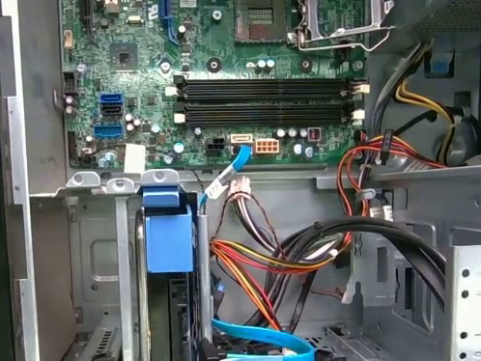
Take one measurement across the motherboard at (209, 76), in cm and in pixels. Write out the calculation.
Real size ~ 24.5 cm
Edge pixels: (63, 78), (363, 74)
Size in pixels = sqrt((363 - 63)**2 + (78 - 74)**2) = 300 px
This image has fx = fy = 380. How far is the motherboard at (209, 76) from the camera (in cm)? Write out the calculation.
Distance = focal length * real size / size in pixels = 380 * 24.5 / 300 = 31.0 cm
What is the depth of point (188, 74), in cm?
30.9
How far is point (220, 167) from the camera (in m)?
0.322
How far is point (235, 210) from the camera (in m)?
0.315
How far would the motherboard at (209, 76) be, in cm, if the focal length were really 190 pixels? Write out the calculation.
Distance = focal length * real size / size in pixels = 190 * 24.5 / 300 = 15.5 cm
